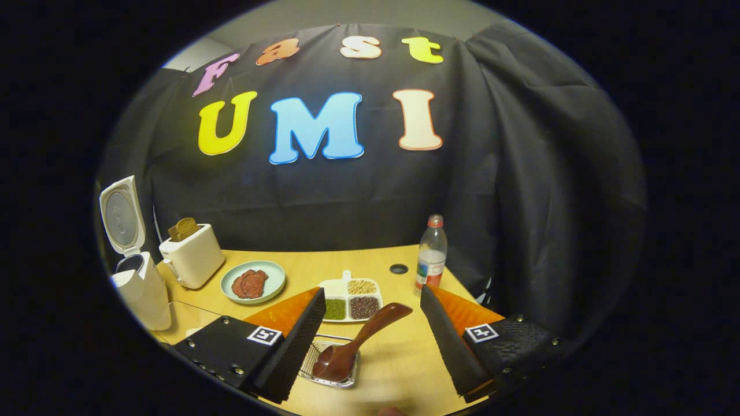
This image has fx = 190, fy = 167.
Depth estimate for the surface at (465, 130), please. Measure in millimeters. 589
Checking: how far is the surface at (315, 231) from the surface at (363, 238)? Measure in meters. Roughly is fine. 0.19
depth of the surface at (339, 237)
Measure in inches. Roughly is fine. 27
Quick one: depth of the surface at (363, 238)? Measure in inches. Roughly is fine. 28
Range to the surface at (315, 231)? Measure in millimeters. 685
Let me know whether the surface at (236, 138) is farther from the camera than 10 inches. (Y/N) Y
